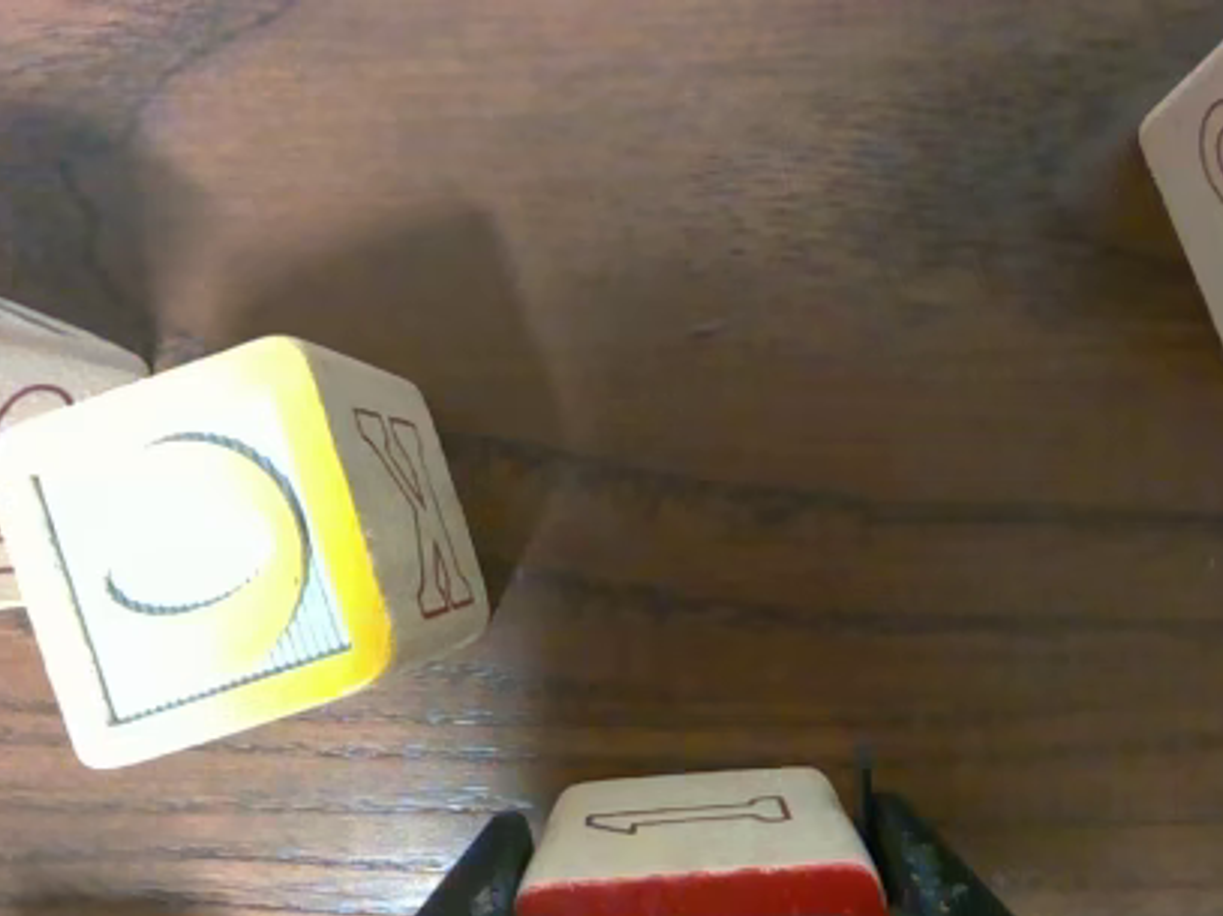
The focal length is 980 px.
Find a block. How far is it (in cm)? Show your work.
Location: (226, 500)
Edge pixels: (180, 367), (294, 709)
Apparent span = √((294 - 180)² + (709 - 367)²) = 360 px
True span ≈ 3.0 cm
Distance from the camera = focal length × true span / apparent span = 980 × 3.0 / 360 = 8.2 cm
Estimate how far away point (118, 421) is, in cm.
8.0
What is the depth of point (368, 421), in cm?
8.9
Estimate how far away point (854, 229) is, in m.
0.107
